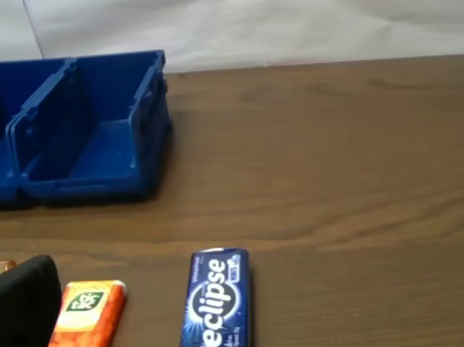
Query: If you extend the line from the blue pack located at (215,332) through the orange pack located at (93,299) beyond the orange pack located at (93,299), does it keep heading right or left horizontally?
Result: left
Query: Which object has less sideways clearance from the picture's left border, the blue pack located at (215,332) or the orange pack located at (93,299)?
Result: the orange pack
